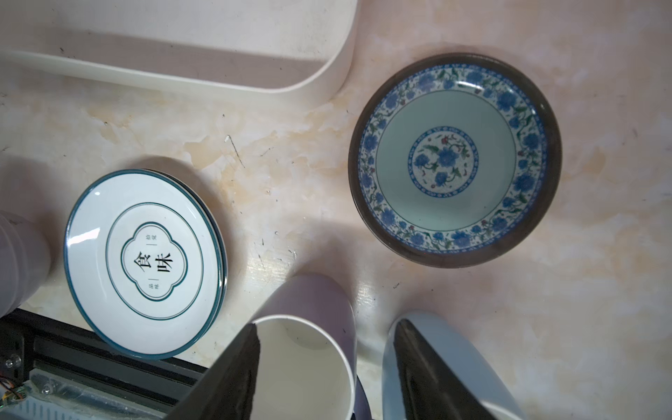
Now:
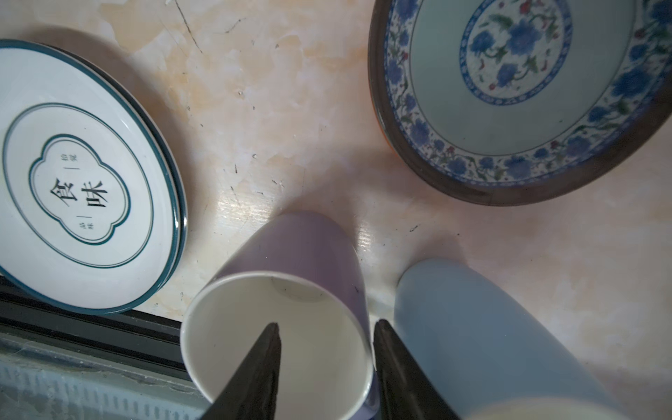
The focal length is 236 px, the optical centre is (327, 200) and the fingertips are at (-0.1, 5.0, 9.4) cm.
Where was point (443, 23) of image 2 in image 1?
[394, 150]
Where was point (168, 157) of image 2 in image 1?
[218, 235]
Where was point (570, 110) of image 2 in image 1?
[489, 199]
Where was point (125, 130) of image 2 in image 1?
[192, 218]
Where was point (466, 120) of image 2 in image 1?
[419, 207]
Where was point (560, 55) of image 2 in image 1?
[474, 166]
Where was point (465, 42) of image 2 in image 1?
[410, 161]
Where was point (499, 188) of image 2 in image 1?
[449, 254]
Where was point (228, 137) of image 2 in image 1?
[258, 220]
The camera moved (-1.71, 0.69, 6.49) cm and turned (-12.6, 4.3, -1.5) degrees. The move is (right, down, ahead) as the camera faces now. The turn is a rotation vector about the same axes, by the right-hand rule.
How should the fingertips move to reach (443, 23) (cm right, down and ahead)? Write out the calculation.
Same point in image 1: (394, 150)
Lens distortion: small
Without the rotation = (394, 150) rotated by (12.6, -4.3, 1.5) degrees = (381, 95)
Disparity in y = 95 − 23 = 72 px
Pixels from centre = 95 − 200 = -105 px
Depth = (focal length × move down − pixels from centre × move ahead) / disparity = (236 × 0.69 − (-105) × 6.49) / 72 = (162.84 − (-681.45)) / 72 = 844.29 / 72 = 11.7 cm
Right of the camera ≈ 5.8 cm
Down from the camera ≈ -8.2 cm
From the fingertips = (right, down, depth) − fingertips = (5.8, -8.2, 11.7) − (-0.1, 5.0, 9.4) = (5.9, -13.2, 2.3) cm
Would the fingertips close on that exact spot? no
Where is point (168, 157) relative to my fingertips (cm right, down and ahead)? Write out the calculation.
Same point in image 1: (218, 235)
Lens distortion: small
Without the rotation = (218, 235) rotated by (12.6, -4.3, 1.5) degrees = (196, 180)
Disparity in x = 196 − 168 = 28 px
Pixels from centre = 196 − 327 = -131 px
Depth = (focal length × move right − pixels from centre × move ahead) / disparity = (236 × (-1.71) − (-131) × 6.49) / 28 = (-403.56 − (-850.19)) / 28 = 446.63 / 28 = 16.0 cm
Right of the camera ≈ -10.8 cm
Down from the camera ≈ -2.7 cm
From the fingertips = (right, down, depth) − fingertips = (-10.8, -2.7, 16.0) − (-0.1, 5.0, 9.4) = (-10.7, -7.7, 6.6) cm
Would the fingertips close on that exact spot? no
